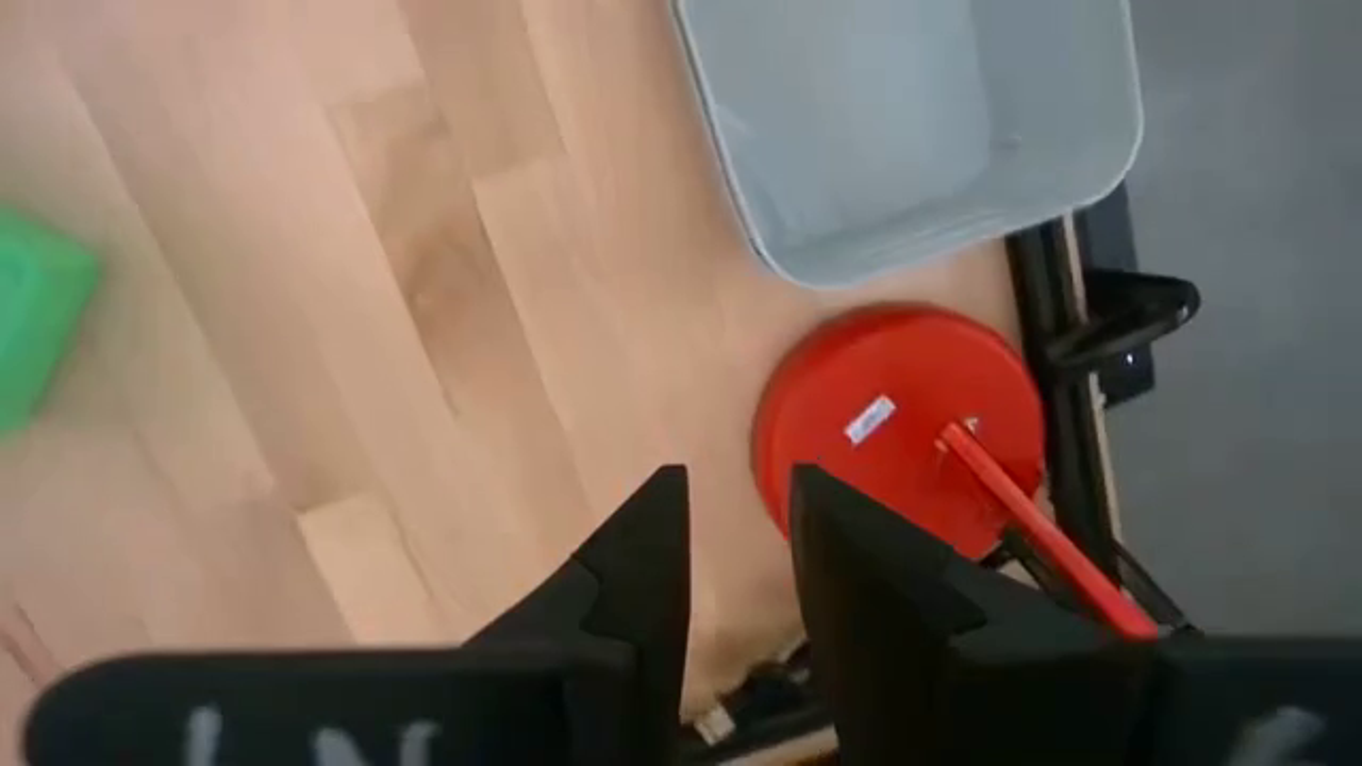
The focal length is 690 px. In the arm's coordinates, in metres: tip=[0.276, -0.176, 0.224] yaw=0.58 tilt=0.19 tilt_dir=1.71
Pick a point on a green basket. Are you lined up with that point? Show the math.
Green basket: at (50, 267)
Going straight down, the gripper lands at: (657, 325)
Gap right in the picture ≈ -0.253 m
Gap up in the picture ≈ 0.028 m
Picture right, in the arm's axes = (cos(yaw), sin(yaw)) = (cos(0.58), sin(0.58)) = (0.836, 0.548)
Picture up, in the arm's axes = (-sin(yaw), cos(yaw)) = (-0.548, 0.836)
Move = gap right * picture right + gap up * picture up = -0.253 * (0.836, 0.548) + 0.028 * (-0.548, 0.836) = (-0.227, -0.115) m
Target = tip + move = (0.276, -0.176) + (-0.227, -0.115) = (0.049, -0.291) m
Length of the move = sqrt((-0.227)^2 + (-0.115)^2) = 0.254 m
Lined up (within 0.02 m)? 0.254 >= 0.02, so no
